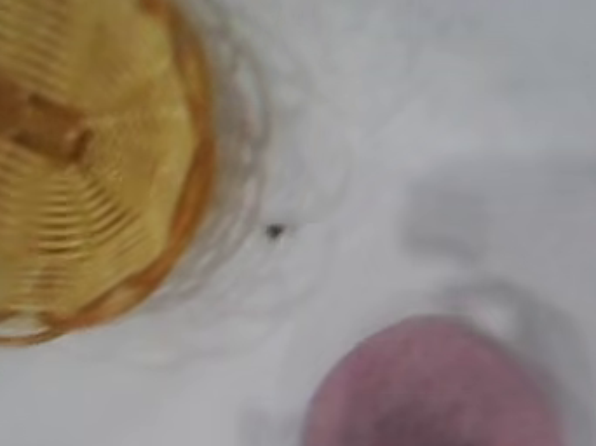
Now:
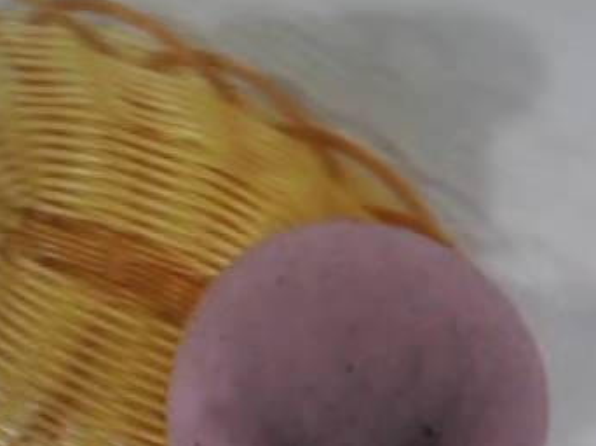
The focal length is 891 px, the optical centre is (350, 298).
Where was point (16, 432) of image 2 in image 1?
out of view
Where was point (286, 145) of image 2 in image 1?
out of view
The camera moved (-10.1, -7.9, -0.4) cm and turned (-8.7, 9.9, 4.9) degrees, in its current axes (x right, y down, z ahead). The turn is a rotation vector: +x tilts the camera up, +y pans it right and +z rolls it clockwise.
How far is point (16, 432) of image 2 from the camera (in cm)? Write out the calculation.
Match in image 1: out of view, so can't triangulate
Depth ~ 22.2 cm
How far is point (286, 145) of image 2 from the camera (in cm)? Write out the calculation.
Match in image 1: out of view, so can't triangulate
Depth ~ 19.5 cm
